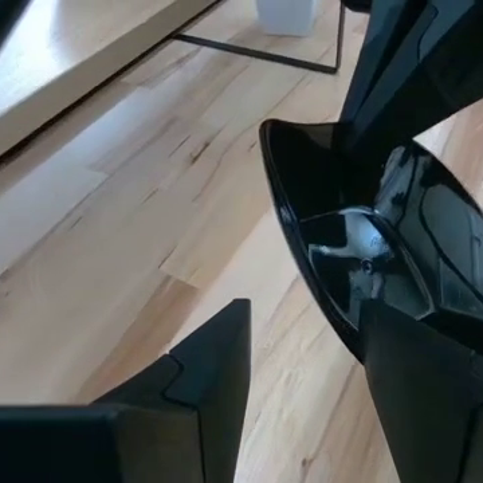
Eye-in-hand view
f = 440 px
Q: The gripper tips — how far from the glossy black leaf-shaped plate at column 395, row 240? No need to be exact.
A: 48 mm.
